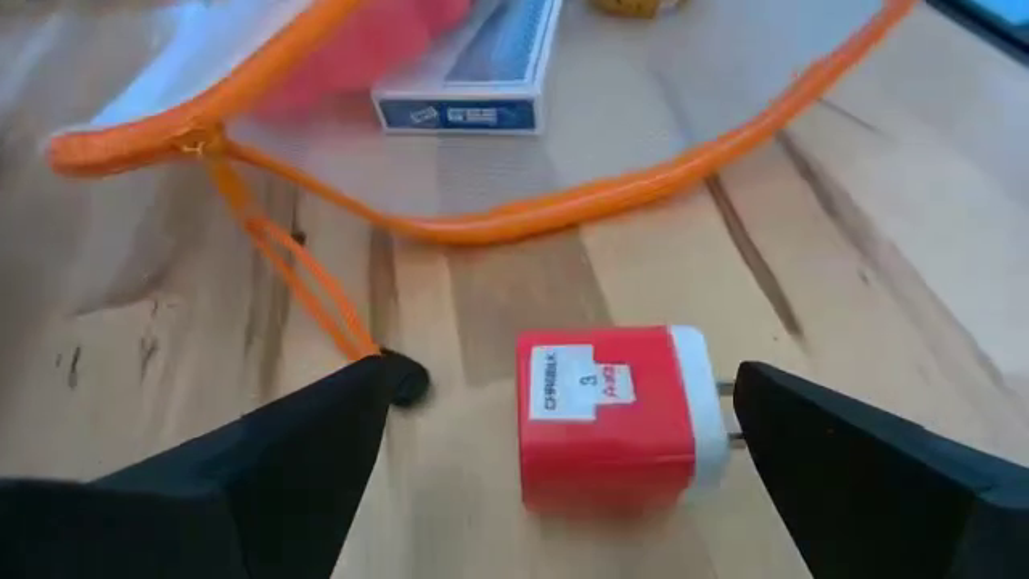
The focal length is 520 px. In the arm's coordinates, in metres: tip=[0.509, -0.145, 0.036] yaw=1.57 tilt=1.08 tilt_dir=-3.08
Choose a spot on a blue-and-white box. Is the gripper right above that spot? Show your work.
Blue-and-white box: at (475, 73)
Where the gripper would land: (567, 384)
Gap right in the picture ≈ -0.028 m
Gap up in the picture ≈ 0.146 m
Picture right, in the arm's axes = (cos(yaw), sin(yaw)) = (cos(1.57), sin(1.57)) = (0.001, 1.000)
Picture up, in the arm's axes = (-sin(yaw), cos(yaw)) = (-1.000, 0.001)
Move = gap right × picture right + gap up × picture up = -0.028 × (0.001, 1.000) + 0.146 × (-1.000, 0.001) = (-0.146, -0.028) m
Target = tip + move = (0.509, -0.145) + (-0.146, -0.028) = (0.363, -0.173) m
Distance to move = √((-0.146)² + (-0.028)²) = 0.149 m
Lined up (within 0.02 m)? 0.149 ≥ 0.02, so no
